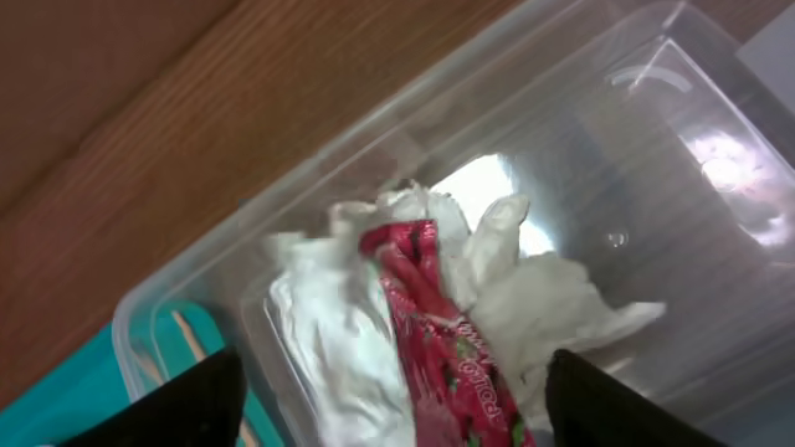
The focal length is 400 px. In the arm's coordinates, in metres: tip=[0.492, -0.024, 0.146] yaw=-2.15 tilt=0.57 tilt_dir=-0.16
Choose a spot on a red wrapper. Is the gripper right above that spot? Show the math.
Red wrapper: at (467, 415)
Spot straight below the gripper: (449, 311)
Error right in the image ≈ 0.010 m
Error up in the image ≈ -0.046 m
Image right, in the arm's axes = (cos(yaw), sin(yaw)) = (cos(-2.15), sin(-2.15)) = (-0.547, -0.837)
Image up, in the arm's axes = (-sin(yaw), cos(yaw)) = (0.837, -0.547)
Move = error right · image right + error up · image up = 0.010 · (-0.547, -0.837) + (-0.046) · (0.837, -0.547) = (-0.044, 0.017) m
Goal = tip + move = (0.492, -0.024) + (-0.044, 0.017) = (0.448, -0.007) m
Length of the move = √((-0.044)² + 0.017²) = 0.047 m
Lined up (within 0.02 m)? 0.047 ≥ 0.02, so no
